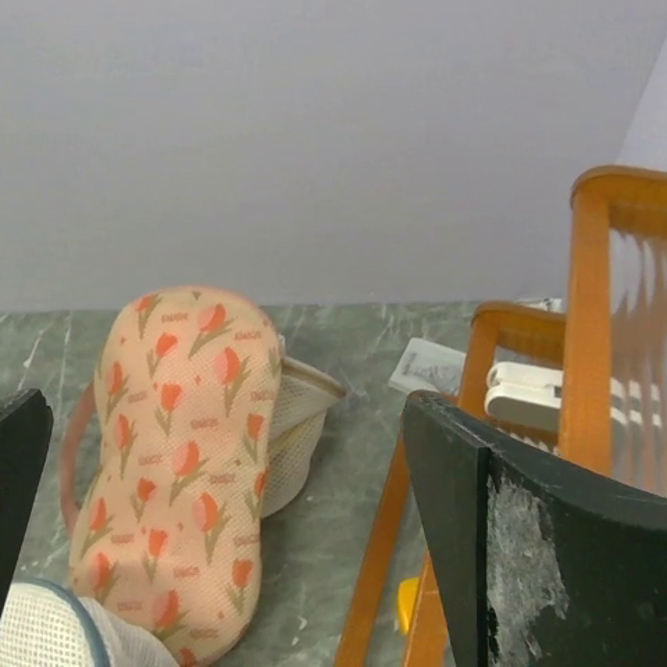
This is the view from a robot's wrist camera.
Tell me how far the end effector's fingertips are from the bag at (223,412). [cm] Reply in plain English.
34.9cm, roughly.
